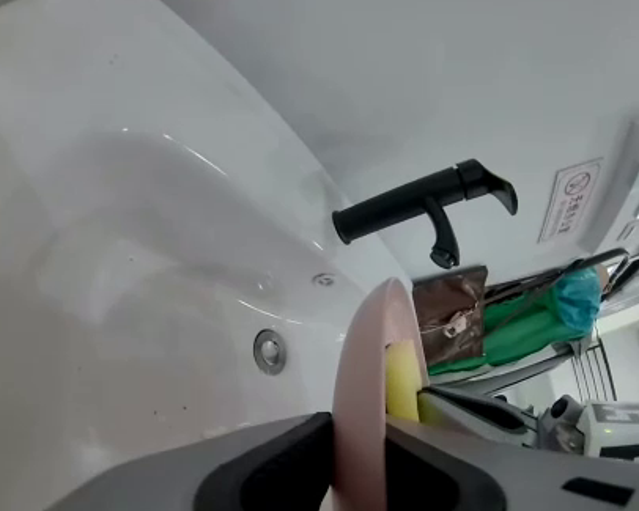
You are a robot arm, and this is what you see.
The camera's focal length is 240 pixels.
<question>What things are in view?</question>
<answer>Sink, black faucet, drain, pink tool with yellow sponge, wall sign, bags</answer>
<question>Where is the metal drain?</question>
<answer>The metal drain is in the bottom of the white sink.</answer>
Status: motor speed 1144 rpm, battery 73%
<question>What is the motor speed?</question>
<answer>1144 rpm</answer>
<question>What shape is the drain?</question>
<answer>The drain is round.</answer>
<question>What is the distance between the camera and the spot at (x=194, y=255)? A rough figure will do. Spell it out.</question>
<answer>Twenty-two centimetres</answer>
